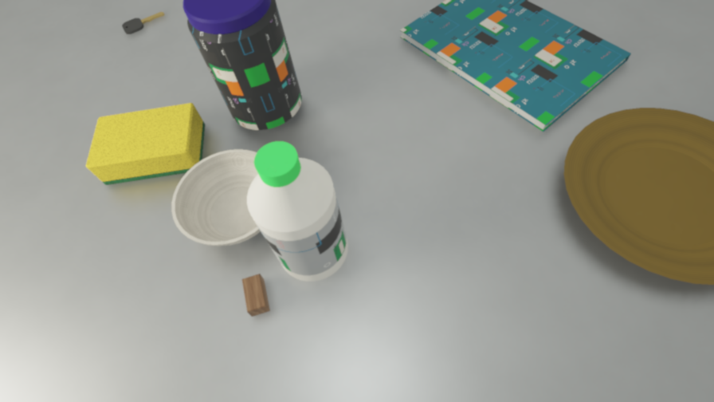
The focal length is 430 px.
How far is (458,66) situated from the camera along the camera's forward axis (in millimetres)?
511

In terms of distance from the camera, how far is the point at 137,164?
458 mm

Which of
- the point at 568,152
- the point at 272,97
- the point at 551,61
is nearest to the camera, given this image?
the point at 568,152

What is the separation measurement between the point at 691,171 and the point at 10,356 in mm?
658

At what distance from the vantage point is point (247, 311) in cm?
37.6

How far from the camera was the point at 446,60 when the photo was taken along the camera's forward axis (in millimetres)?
518

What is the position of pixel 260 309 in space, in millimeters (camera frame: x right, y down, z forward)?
(-85, 96, 380)

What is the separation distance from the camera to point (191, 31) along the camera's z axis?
15.92 inches

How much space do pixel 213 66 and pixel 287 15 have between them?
0.228 metres

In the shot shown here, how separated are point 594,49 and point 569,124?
0.369 ft

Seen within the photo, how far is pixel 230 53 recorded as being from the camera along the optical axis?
0.402 metres

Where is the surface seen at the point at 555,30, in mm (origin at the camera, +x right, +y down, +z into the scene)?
(242, -207, 527)

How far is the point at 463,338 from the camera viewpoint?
36.2 cm

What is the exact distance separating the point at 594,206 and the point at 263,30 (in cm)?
34.7

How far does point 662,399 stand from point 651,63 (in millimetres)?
370

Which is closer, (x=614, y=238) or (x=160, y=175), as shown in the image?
(x=614, y=238)

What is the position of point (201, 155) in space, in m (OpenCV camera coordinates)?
(-0.175, -0.051, 0.486)

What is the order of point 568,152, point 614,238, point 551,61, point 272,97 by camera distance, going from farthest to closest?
point 551,61 > point 272,97 > point 568,152 > point 614,238

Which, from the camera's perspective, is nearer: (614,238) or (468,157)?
(614,238)

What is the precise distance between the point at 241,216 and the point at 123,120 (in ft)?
0.593

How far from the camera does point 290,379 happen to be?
35.9cm

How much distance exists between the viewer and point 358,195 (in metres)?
0.445
